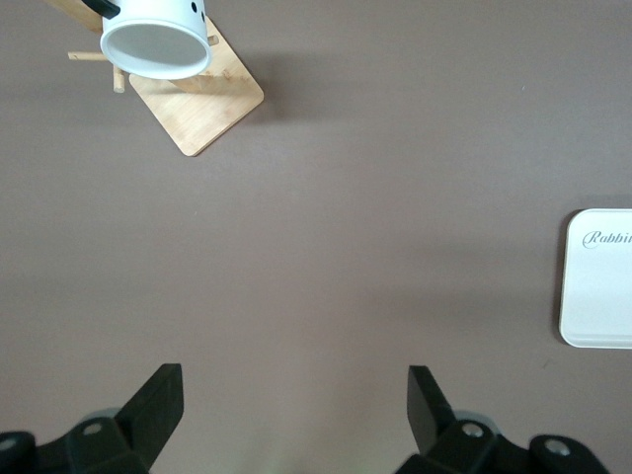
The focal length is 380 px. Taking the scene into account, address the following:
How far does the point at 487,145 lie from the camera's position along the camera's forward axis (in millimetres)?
583

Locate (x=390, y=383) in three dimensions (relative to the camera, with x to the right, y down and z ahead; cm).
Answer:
(12.0, 23.9, 64.0)

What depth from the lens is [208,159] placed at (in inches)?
24.15

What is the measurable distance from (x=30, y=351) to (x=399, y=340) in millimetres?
650

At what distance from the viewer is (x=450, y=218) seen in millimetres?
600

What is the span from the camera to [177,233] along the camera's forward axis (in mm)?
632

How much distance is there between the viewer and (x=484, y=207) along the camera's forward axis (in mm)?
595

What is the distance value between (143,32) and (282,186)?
12.50 inches

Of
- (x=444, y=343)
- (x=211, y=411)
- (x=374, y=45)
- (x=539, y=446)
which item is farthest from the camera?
(x=211, y=411)

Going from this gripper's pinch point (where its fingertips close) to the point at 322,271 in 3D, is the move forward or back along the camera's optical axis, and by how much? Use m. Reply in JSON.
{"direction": "forward", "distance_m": 0.460}

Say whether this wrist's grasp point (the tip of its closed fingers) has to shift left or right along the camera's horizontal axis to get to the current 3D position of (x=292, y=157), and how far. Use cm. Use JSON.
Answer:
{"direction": "left", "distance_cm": 3.1}

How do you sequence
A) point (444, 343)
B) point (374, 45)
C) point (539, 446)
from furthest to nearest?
1. point (444, 343)
2. point (374, 45)
3. point (539, 446)

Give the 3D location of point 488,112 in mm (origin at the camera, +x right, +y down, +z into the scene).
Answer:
(256, -196, 576)

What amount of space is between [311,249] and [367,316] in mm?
144

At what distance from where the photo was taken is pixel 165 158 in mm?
618

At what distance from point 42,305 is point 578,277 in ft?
2.94

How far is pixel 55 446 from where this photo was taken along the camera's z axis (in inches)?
4.13

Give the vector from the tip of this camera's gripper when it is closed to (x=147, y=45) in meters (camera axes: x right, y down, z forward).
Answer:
(-0.143, -0.237, 0.175)

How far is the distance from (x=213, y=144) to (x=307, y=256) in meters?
0.23

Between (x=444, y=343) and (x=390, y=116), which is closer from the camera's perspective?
(x=390, y=116)

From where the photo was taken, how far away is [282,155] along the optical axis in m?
0.60

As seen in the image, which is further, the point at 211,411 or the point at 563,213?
the point at 211,411

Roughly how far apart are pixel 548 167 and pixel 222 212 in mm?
514

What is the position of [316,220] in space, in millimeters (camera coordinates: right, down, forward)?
(-4, -33, 614)

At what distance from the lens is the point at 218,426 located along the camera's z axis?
0.67 meters

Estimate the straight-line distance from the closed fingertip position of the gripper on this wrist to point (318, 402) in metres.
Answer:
0.53

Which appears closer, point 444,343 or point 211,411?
point 444,343
